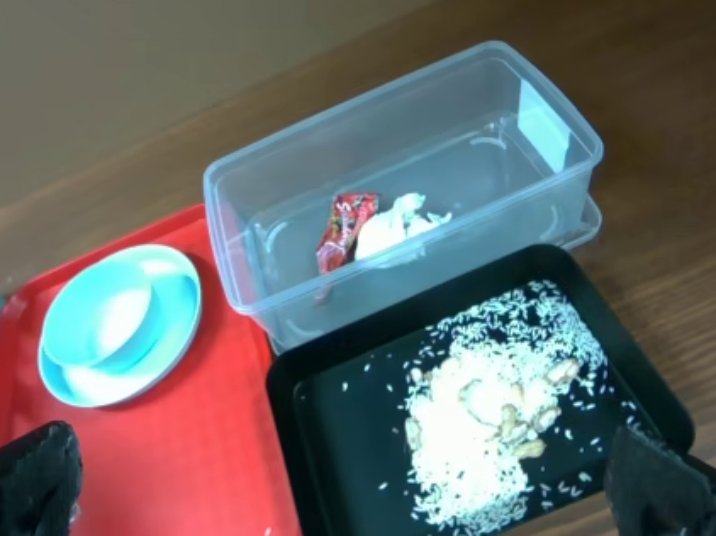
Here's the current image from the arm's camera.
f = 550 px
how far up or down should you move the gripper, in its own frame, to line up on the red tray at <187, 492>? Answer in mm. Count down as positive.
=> 300
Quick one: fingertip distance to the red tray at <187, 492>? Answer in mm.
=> 414
